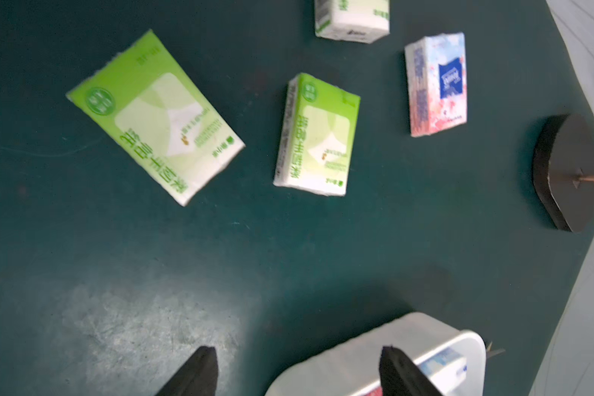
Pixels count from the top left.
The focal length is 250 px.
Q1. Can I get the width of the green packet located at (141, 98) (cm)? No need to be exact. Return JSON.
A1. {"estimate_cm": 5}

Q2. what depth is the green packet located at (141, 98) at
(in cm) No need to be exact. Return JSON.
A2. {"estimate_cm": 13}

